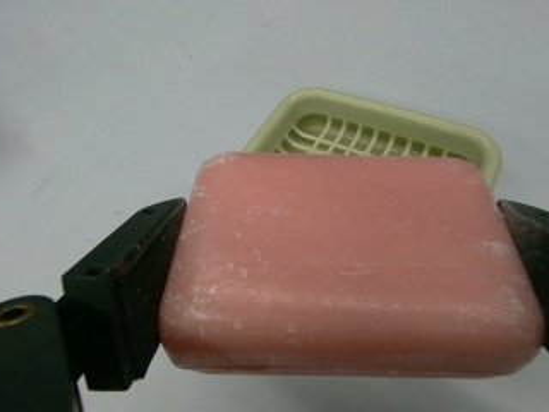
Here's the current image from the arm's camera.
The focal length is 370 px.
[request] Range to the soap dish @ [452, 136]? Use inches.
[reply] 7.1
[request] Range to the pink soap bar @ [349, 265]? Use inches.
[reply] 2.9
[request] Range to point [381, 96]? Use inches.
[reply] 9.8
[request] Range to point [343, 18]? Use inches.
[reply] 12.1
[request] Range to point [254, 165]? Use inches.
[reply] 3.8
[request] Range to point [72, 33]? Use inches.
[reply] 15.1
